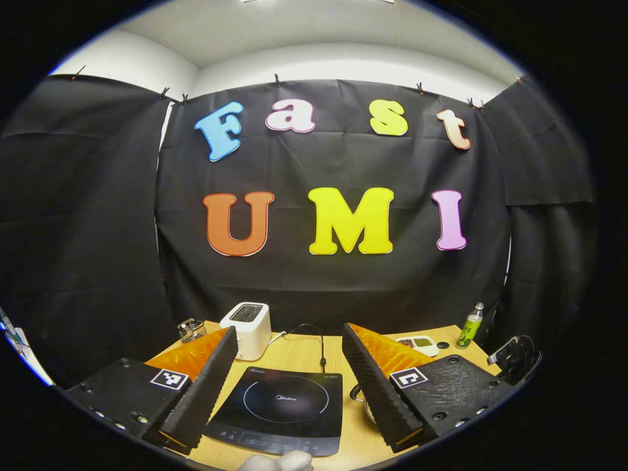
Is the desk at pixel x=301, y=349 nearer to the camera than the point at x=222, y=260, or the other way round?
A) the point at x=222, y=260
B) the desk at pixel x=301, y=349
B

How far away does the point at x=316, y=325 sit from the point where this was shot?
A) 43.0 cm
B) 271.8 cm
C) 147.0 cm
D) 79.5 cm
D

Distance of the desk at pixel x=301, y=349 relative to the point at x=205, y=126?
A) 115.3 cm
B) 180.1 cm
A

